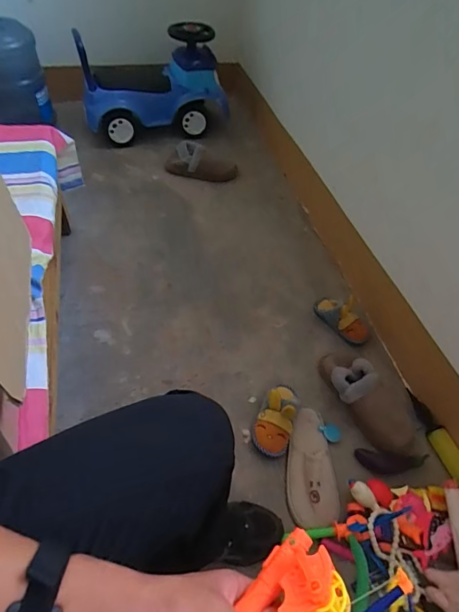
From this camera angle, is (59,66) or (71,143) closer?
(71,143)

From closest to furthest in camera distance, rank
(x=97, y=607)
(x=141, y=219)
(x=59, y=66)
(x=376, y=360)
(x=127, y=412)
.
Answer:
(x=97, y=607)
(x=127, y=412)
(x=376, y=360)
(x=141, y=219)
(x=59, y=66)

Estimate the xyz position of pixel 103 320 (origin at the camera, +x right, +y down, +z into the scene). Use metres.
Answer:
(-0.341, 0.040, 1.081)

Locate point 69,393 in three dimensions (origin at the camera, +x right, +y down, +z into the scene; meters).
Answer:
(-0.381, 0.208, 0.948)

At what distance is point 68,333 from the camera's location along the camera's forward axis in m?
1.021

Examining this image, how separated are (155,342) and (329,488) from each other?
54.8 centimetres

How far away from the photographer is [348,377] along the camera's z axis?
0.919 m

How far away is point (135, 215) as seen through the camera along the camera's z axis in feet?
4.348

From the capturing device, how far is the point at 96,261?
47.26 inches

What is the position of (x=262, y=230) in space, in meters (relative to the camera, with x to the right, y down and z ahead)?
(0.114, -0.256, 1.361)

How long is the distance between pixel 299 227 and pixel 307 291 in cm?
30.4

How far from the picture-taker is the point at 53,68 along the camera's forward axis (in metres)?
1.538

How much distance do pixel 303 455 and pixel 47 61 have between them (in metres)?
1.665

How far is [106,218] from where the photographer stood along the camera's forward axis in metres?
1.315

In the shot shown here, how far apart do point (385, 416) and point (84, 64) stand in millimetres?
1601

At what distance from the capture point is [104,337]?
1022mm

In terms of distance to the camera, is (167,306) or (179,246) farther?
(179,246)

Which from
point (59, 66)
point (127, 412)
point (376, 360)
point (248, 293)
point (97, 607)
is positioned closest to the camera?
point (97, 607)

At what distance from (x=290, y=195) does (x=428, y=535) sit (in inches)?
44.22

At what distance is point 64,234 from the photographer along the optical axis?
48.24 inches

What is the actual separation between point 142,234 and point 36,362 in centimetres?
74.6

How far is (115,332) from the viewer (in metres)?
1.049

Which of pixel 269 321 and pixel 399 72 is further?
pixel 399 72
